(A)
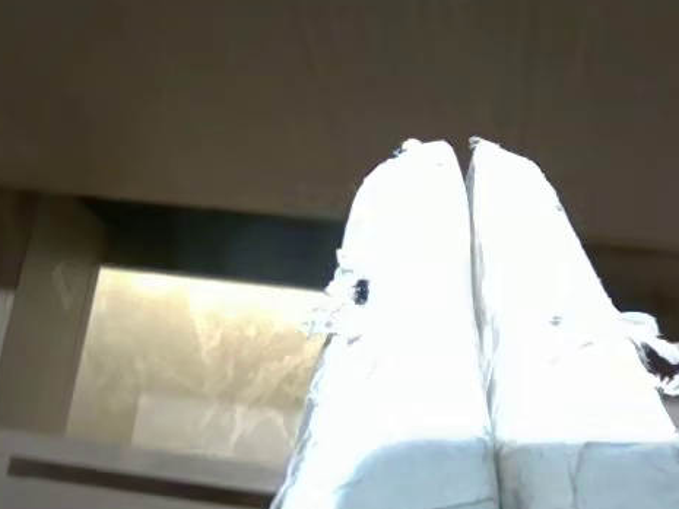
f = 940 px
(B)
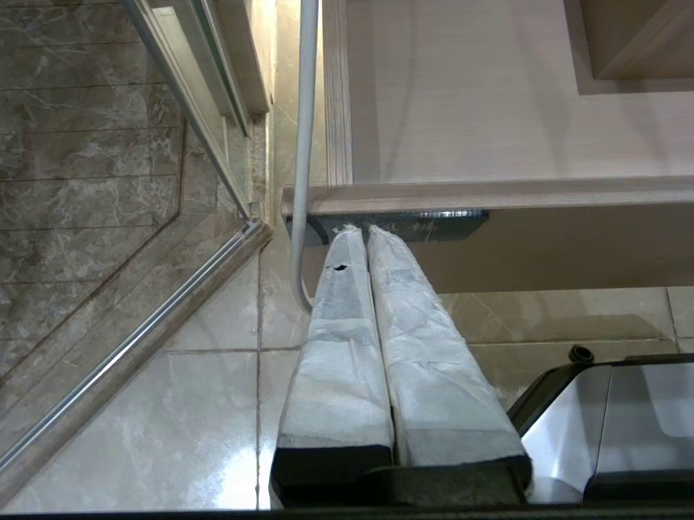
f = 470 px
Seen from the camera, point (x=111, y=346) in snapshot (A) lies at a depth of 805 mm.
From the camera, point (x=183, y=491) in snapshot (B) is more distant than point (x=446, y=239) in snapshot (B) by 294 mm.
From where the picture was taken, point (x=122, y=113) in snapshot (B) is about 666 mm away.
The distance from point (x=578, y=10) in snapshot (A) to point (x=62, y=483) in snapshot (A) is 617 mm.
